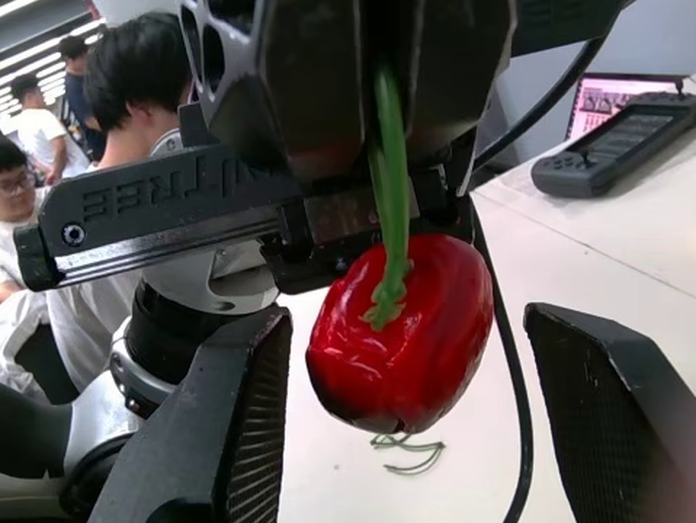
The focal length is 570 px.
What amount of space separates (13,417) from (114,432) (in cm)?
5.0

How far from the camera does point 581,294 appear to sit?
1.510 feet

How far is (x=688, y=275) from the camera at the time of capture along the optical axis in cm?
42.0

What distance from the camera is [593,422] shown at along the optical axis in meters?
0.073

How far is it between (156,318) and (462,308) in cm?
20.3

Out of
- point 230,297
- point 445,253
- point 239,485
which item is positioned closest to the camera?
point 239,485

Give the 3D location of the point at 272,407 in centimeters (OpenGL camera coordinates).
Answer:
(-1.0, -2.0, -7.7)

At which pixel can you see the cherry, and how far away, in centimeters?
(403, 326), 7.9 centimeters

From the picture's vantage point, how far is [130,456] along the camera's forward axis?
6.2 centimetres

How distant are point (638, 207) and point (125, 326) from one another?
47.6 centimetres

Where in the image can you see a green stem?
[388,172]

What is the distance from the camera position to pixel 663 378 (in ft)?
0.216

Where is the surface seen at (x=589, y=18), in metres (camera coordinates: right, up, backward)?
(0.049, 0.049, -0.114)

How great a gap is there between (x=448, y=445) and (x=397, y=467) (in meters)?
0.038

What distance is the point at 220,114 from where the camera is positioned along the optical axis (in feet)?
0.267

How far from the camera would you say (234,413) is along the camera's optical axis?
0.065 m

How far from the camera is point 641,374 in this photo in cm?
6.7

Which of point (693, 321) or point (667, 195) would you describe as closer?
point (693, 321)

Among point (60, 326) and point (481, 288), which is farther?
point (60, 326)
